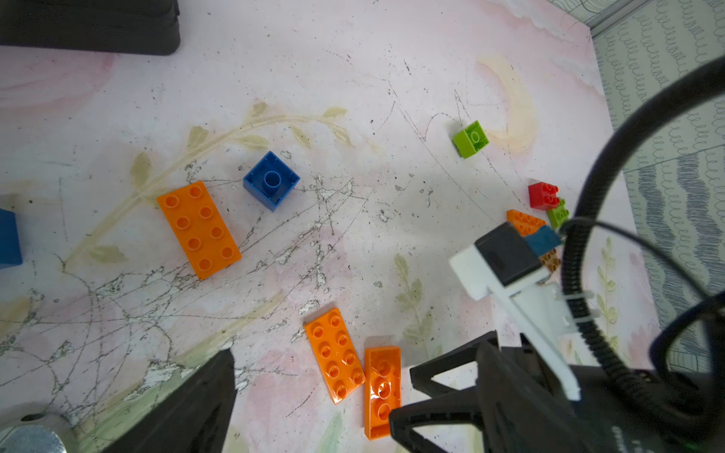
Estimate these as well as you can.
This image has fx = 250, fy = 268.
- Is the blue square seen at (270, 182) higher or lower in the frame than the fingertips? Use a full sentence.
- The blue square seen at (270, 182) is higher in the frame.
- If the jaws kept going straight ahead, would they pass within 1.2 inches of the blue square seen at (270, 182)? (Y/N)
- N.
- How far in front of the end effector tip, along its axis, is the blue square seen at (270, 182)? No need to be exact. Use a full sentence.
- The gripper's remaining advance to be level with the blue square seen at (270, 182) is 5 inches.
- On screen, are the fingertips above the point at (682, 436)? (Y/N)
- Y.
